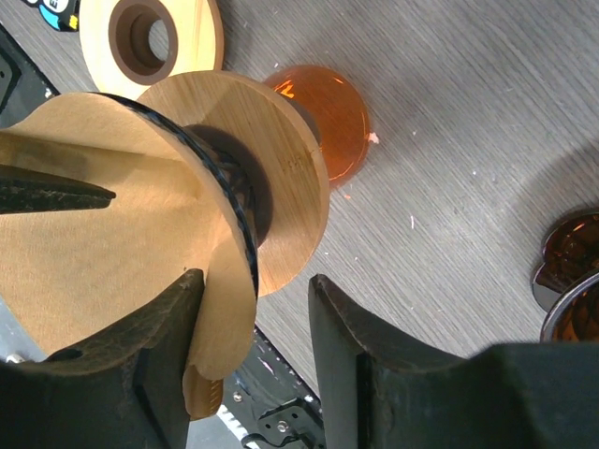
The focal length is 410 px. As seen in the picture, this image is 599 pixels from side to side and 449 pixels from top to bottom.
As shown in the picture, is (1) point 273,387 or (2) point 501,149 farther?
(1) point 273,387

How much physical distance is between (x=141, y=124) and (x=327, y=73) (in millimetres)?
187

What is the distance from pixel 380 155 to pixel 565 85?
0.107m

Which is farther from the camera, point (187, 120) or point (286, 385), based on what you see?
point (286, 385)

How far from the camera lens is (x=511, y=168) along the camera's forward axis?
0.846 ft

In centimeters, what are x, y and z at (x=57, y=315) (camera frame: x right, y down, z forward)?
(-9.0, 3.4, 14.2)

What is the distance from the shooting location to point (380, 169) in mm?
285

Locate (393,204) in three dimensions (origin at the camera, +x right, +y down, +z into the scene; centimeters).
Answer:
(6.5, -1.4, 29.1)

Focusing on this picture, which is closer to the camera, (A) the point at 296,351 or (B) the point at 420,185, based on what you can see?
(B) the point at 420,185

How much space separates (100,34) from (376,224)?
9.77 inches

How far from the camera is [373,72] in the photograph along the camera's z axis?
0.862 ft

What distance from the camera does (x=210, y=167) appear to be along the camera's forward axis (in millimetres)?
100

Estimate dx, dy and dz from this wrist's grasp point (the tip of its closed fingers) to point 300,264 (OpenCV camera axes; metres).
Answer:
(0.016, -0.004, 0.017)

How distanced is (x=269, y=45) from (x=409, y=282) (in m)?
0.199

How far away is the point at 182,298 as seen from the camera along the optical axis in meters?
0.108

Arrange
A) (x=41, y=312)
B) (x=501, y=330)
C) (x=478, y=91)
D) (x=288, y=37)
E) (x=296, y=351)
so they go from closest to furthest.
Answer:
(x=41, y=312)
(x=478, y=91)
(x=288, y=37)
(x=501, y=330)
(x=296, y=351)

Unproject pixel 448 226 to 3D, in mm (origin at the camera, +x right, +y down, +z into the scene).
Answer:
(101, 2, 284)

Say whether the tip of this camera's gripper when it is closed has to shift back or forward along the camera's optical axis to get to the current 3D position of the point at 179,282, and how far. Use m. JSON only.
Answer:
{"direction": "back", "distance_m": 0.025}

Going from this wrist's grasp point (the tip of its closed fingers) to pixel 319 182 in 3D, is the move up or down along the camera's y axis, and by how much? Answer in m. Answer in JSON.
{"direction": "up", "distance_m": 0.035}

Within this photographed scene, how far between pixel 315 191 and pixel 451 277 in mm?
185

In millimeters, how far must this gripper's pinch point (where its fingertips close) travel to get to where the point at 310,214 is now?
32

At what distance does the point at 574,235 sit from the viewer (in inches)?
9.86

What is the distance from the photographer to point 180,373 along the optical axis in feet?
0.312

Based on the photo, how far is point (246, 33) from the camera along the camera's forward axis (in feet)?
0.917

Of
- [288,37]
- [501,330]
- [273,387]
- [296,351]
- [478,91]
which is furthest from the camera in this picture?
[273,387]

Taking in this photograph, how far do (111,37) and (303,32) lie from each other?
0.468ft

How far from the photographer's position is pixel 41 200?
0.107 meters
